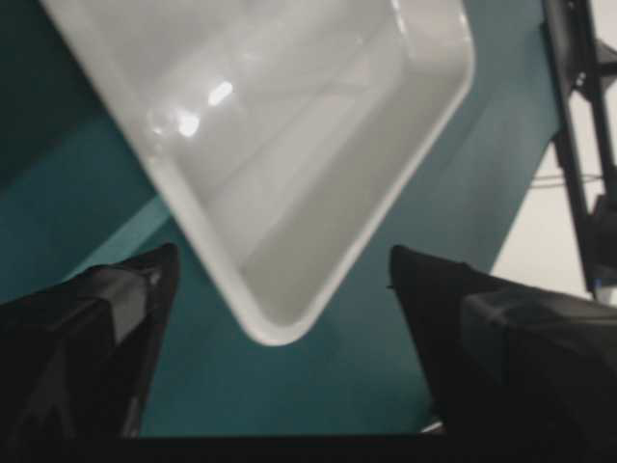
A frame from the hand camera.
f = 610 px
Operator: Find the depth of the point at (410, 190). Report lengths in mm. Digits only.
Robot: 474
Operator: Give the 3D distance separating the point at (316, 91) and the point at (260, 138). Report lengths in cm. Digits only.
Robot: 6.2
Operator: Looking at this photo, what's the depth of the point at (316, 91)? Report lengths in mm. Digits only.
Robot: 378
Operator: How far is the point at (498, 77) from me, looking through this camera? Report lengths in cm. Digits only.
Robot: 60.7
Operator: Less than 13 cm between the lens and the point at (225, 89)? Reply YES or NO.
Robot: NO
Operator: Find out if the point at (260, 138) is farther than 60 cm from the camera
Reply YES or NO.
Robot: NO
